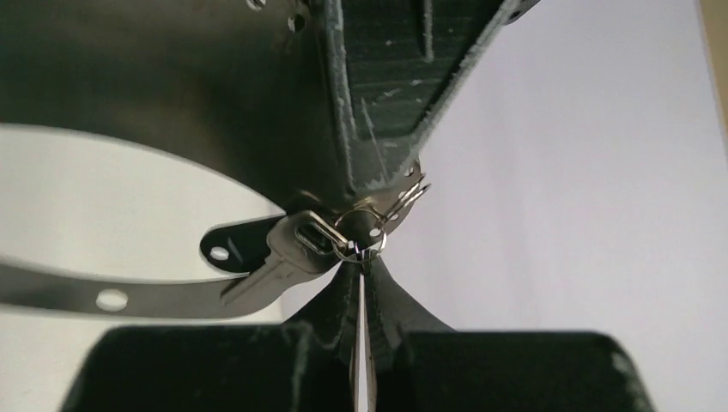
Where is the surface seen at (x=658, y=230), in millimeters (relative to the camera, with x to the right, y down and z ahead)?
(543, 39, 678)

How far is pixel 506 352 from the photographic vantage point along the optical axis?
3.2 centimetres

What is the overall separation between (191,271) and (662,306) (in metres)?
0.83

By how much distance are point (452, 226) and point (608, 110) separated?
0.38 metres

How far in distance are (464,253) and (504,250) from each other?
3.12 inches

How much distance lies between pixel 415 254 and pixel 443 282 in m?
0.08

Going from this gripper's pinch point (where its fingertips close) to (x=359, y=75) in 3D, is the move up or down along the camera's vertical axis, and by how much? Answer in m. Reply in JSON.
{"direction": "up", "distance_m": 0.046}

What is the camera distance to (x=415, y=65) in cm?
8.0

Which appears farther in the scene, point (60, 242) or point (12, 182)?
point (60, 242)

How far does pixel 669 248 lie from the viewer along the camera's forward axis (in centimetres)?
67.2

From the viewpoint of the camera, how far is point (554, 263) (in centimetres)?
71.8

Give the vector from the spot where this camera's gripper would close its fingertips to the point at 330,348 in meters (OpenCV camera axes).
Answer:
(-0.002, -0.002, -0.109)

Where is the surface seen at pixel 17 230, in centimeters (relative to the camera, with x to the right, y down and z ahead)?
(-34.2, 2.1, 36.1)

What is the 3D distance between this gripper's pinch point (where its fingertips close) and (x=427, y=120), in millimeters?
80

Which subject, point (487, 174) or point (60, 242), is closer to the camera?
point (60, 242)

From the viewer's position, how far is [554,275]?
2.351ft

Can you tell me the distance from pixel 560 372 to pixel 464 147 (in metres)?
0.78

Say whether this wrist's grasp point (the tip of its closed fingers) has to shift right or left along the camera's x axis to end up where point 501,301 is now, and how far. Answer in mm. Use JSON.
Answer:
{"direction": "right", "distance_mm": 274}

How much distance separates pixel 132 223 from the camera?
491mm

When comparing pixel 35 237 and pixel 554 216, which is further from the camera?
pixel 554 216

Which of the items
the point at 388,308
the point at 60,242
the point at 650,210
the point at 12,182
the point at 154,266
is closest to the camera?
the point at 388,308

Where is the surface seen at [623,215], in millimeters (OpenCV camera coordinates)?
(490, 11, 695)

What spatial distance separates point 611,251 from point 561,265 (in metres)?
0.09

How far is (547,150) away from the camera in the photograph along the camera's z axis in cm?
73.7

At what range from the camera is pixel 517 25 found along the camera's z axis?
0.77 m

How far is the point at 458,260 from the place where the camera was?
0.76 meters

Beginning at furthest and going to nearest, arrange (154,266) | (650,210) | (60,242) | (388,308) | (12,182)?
(650,210), (154,266), (60,242), (12,182), (388,308)
